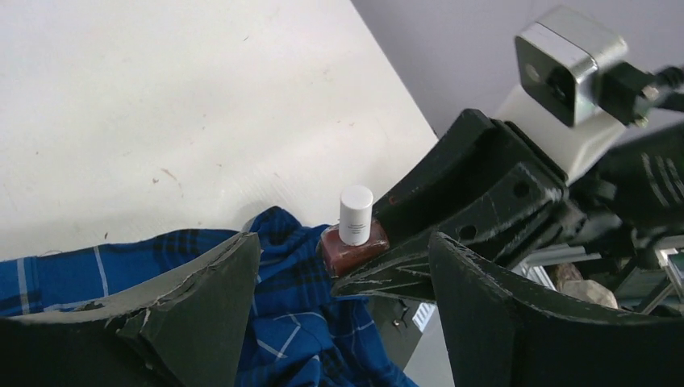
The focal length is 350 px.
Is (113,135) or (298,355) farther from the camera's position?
(113,135)

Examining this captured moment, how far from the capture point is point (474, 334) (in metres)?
0.09

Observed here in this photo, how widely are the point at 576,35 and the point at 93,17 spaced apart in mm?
436

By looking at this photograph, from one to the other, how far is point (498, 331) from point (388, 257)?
0.11 metres

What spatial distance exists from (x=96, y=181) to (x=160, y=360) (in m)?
0.32

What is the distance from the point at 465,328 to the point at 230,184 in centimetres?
34.9

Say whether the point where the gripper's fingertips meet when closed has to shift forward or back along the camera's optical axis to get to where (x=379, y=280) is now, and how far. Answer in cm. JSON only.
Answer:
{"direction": "forward", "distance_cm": 5.2}

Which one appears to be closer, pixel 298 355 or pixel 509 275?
pixel 509 275

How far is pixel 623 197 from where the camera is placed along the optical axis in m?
0.20

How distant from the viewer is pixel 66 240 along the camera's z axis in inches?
11.57

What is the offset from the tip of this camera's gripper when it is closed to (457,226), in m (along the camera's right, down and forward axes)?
(0.060, -0.003, 0.033)

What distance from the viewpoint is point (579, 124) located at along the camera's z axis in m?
0.17

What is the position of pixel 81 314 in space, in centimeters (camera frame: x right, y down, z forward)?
(-4.7, 2.1, 6.1)

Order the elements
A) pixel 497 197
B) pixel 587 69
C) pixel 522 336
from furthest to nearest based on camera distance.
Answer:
1. pixel 497 197
2. pixel 587 69
3. pixel 522 336

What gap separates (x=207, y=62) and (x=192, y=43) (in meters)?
0.03

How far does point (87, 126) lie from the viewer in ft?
1.08

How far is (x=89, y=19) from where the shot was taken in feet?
1.17

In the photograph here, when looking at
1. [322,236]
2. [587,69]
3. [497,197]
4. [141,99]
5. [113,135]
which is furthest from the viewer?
[141,99]

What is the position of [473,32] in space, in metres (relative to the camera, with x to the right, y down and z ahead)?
(0.231, -0.299, 0.632)

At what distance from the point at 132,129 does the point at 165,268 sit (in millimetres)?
155

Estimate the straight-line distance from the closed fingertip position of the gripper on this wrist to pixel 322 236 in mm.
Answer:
47

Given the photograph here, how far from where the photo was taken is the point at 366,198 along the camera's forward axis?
16.4 centimetres

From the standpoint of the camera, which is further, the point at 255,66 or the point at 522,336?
the point at 255,66

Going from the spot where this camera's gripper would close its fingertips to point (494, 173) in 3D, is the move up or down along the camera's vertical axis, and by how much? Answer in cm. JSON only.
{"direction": "up", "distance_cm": 3.1}

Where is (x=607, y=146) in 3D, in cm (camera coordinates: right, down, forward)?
(12.9, -2.5, 17.1)

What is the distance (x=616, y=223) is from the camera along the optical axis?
0.769 ft

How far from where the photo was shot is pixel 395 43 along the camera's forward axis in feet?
2.29
